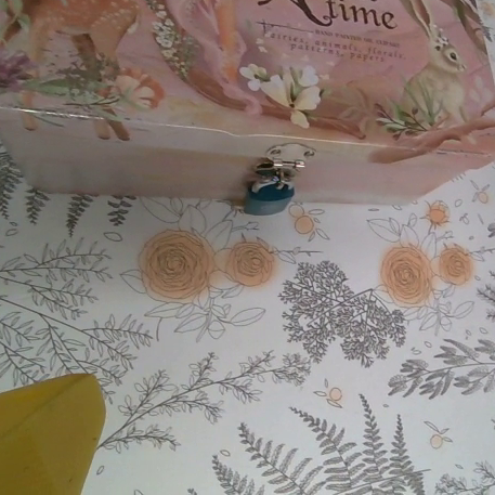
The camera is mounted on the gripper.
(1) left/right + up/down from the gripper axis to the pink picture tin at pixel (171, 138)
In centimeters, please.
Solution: 5.4 cm to the left and 3.4 cm up
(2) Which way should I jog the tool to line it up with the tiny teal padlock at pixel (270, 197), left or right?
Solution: left
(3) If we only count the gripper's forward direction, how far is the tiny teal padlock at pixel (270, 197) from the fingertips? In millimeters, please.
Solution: 135 mm
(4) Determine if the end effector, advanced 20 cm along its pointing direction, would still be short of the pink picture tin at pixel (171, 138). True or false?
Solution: false
